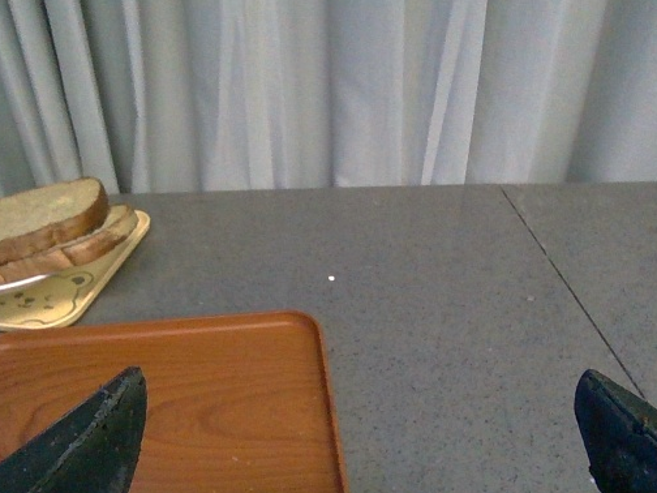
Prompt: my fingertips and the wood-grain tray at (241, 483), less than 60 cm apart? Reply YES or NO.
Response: YES

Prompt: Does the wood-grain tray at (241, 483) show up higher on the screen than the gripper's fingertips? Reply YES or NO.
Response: NO

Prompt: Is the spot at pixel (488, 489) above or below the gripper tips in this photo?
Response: below

